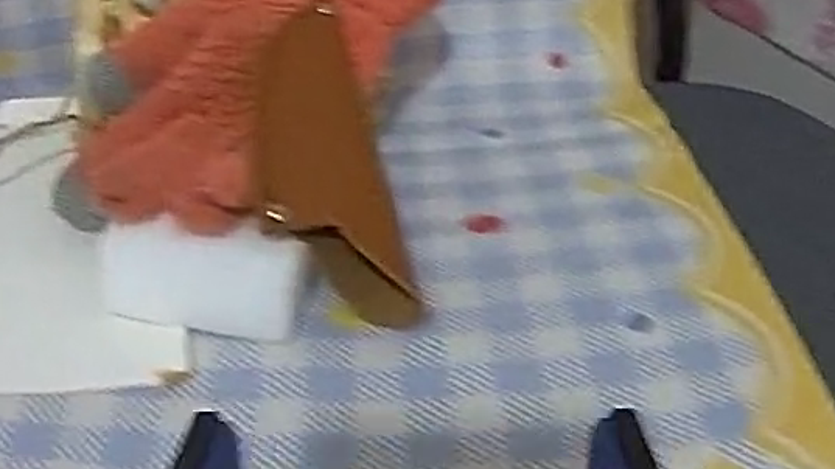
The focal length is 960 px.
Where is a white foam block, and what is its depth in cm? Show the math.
Pixel: (238, 281)
Endpoints: (191, 328), (206, 235)
Apparent size = √((206 - 191)² + (328 - 235)²) = 94 px
Actual size ≈ 3.3 cm
Depth = focal length × actual size / apparent size = 960 × 3.3 / 94 = 33.7 cm
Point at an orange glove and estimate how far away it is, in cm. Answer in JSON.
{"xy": [178, 86], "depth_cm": 36.3}
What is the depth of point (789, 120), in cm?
44.4
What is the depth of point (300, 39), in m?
0.376
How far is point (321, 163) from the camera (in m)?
0.338
